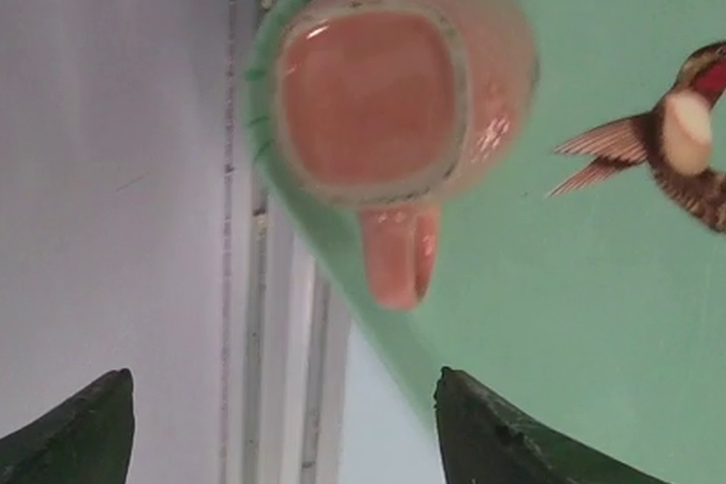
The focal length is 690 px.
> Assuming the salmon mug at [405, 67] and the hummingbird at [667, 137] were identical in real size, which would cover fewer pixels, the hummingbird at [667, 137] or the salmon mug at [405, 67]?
the hummingbird
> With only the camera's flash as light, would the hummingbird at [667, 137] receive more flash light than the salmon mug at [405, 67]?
no
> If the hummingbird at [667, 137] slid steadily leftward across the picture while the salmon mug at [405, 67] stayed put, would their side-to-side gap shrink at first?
yes
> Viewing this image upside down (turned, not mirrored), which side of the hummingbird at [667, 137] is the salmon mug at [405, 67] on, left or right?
right
